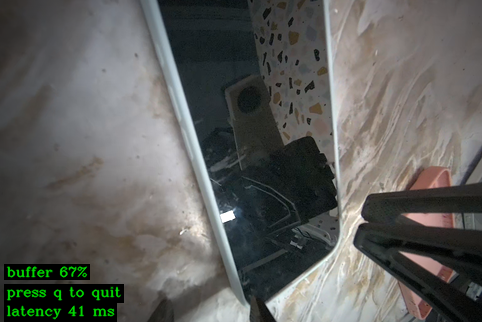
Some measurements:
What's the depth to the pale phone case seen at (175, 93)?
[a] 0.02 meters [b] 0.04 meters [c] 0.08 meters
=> c
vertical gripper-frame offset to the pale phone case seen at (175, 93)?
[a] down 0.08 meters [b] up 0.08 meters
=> b
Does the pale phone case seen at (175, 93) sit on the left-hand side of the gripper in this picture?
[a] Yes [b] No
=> a
